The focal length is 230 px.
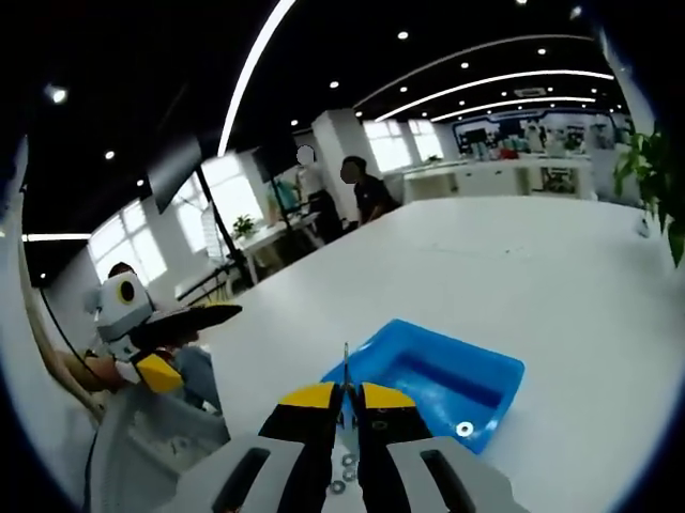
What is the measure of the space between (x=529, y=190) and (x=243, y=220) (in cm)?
395.4

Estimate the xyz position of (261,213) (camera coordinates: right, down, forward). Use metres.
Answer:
(-1.594, -1.157, 4.002)

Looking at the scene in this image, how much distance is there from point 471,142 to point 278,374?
5619mm

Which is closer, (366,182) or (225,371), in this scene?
(225,371)

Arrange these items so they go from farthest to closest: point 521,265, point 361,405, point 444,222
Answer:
point 444,222 → point 521,265 → point 361,405

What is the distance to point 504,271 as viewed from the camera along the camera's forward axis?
13.60 inches

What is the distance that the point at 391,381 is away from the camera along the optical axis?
0.24 meters

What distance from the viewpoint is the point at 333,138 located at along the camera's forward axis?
11.236 ft

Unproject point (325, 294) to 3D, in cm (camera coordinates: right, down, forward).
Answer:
(-4.5, 4.8, 52.0)

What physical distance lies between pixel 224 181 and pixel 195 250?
137.7cm

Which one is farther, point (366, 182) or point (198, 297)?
point (198, 297)

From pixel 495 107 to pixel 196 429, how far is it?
6711 millimetres

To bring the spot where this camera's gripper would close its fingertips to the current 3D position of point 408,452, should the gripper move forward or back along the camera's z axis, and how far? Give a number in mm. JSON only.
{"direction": "back", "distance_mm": 79}

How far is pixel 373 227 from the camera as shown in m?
0.94

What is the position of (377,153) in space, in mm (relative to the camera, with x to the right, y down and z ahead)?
(744, -2811, 4706)

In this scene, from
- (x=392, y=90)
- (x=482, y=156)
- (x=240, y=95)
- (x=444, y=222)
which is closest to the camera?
(x=444, y=222)

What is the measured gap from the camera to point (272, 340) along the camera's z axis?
0.41 meters

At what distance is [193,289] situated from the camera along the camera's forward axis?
2.270ft

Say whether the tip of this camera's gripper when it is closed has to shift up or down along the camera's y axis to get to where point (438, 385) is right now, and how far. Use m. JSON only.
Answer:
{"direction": "down", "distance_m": 0.061}

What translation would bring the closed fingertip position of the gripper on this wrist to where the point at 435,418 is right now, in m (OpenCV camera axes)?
(0.084, 0.081, 0.052)

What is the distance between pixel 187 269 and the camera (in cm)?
335.7

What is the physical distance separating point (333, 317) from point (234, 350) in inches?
8.87

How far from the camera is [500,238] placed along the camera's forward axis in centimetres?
46.1

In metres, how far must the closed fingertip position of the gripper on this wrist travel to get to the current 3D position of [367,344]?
0.12

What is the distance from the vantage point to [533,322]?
223mm

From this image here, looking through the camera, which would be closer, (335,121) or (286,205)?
(286,205)

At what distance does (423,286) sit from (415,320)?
0.10 meters
